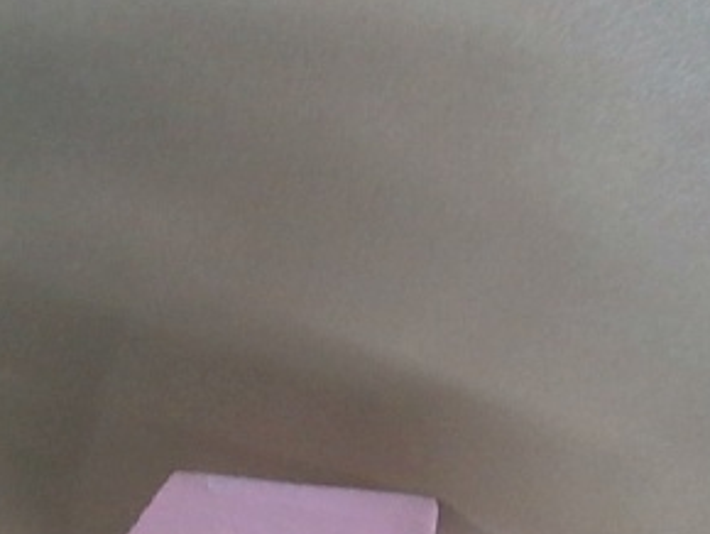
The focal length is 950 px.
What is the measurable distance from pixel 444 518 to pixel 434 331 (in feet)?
0.148

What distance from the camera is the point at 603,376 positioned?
205 mm

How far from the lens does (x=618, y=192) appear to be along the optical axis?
0.644 feet

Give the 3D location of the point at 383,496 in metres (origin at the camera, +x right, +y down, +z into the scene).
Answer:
(0.007, 0.053, 0.217)

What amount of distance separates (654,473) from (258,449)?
0.296 feet

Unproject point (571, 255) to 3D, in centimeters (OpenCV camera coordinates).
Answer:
(4.6, -0.2, 20.0)

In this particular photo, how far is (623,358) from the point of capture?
8.02 inches

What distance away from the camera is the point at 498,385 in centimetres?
20.9

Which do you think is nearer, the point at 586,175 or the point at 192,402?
the point at 586,175

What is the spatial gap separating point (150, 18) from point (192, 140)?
0.027 meters

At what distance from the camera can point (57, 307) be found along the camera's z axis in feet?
0.718

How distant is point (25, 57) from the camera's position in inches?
8.14

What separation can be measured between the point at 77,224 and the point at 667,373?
0.134 meters

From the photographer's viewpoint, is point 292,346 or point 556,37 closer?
point 556,37

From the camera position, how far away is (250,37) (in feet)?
0.654

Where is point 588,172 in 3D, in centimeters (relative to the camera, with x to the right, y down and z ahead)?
(4.8, -1.9, 19.6)

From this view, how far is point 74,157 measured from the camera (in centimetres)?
21.0

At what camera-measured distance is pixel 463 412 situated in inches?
8.32

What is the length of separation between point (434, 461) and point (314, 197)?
2.59 inches
